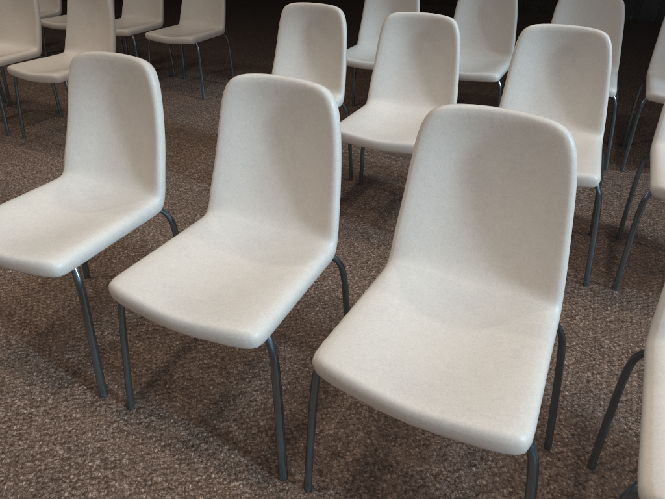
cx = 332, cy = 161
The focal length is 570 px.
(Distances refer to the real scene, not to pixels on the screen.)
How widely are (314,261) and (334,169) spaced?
25cm

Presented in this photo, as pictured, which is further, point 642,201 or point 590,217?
point 590,217

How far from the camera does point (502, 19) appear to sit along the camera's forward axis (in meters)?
3.60

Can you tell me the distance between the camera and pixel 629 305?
6.86 ft

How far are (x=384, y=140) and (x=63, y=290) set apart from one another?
1.37 metres

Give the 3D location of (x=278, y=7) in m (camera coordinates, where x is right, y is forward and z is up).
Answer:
(-0.81, 8.50, 2.30)

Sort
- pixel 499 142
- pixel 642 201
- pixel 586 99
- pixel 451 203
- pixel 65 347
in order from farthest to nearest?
pixel 586 99 > pixel 642 201 > pixel 65 347 > pixel 451 203 > pixel 499 142

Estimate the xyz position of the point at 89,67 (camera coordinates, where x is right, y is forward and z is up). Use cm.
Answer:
(-79, 186, 31)

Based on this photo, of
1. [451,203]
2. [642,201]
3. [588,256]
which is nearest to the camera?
[451,203]

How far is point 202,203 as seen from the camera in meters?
2.79

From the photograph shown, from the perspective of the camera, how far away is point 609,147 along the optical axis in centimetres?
314

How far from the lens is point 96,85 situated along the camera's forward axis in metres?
1.89

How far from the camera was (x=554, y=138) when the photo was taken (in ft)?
4.16

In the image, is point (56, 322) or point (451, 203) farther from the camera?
point (56, 322)

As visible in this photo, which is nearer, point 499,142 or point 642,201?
point 499,142

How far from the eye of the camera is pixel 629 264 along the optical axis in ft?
7.66

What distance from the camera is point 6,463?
148cm

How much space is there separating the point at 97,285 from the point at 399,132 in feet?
4.44

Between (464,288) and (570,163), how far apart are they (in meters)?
0.40

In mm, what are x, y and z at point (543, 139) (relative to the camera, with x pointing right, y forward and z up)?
(478, 1286, 50)

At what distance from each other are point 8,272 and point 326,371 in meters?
1.67

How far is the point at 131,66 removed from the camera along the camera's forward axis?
178 centimetres

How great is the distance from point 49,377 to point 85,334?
7.8 inches
